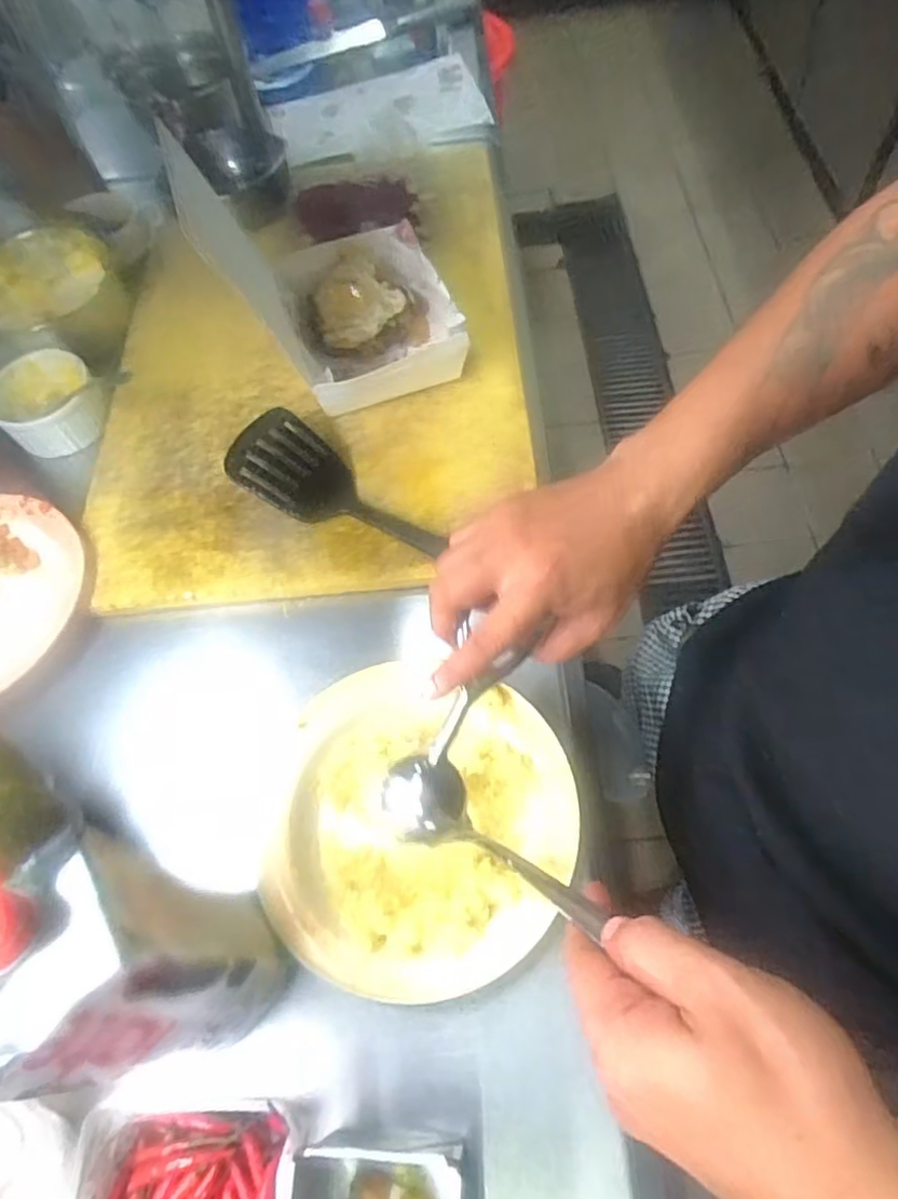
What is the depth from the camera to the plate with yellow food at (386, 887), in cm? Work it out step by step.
Edges: (403, 663), (403, 1005)
Actual size across the view ≈ 22.1 cm
Apparent size = 1005 - 663 = 342 px
Focal length ≈ 680 px
Distance = focal length × actual size / apparent size = 680 × 22.1 / 342 = 43.9 cm
